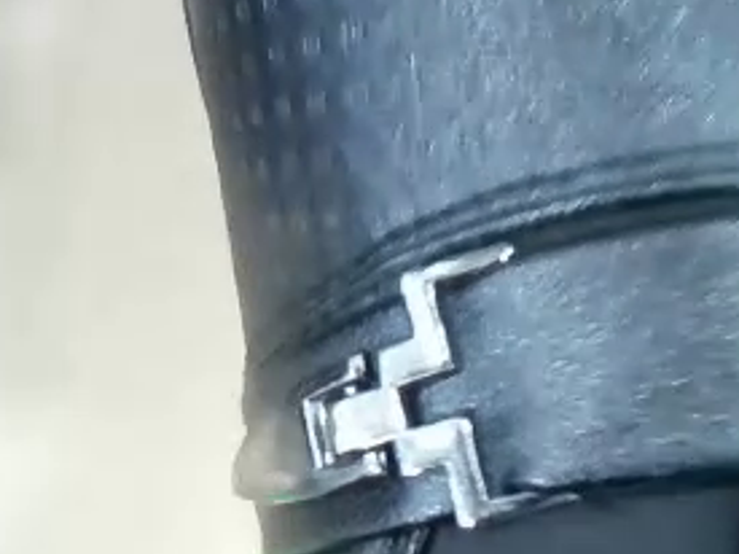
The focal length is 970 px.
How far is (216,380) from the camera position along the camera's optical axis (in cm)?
27.6

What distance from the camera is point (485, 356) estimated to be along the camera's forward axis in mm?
89

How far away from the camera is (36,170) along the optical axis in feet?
0.815

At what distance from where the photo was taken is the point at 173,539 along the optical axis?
29.0 cm

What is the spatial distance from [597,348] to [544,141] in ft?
0.064

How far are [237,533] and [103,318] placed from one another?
0.081 meters

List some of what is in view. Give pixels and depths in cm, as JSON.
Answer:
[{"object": "black shoe", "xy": [579, 141], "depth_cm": 8.8}]

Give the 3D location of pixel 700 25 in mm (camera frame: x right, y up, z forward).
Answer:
(31, 24, 87)

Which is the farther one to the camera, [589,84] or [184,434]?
[184,434]

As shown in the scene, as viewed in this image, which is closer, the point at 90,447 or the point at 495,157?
the point at 495,157

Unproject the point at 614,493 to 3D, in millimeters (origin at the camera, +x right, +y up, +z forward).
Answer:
(22, -19, 85)

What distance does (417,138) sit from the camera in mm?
94

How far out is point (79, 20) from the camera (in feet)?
0.784

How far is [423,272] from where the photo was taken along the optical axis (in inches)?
3.66

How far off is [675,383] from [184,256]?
0.196 m

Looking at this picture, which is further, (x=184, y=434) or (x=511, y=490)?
(x=184, y=434)

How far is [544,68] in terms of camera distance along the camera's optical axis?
9.0 centimetres
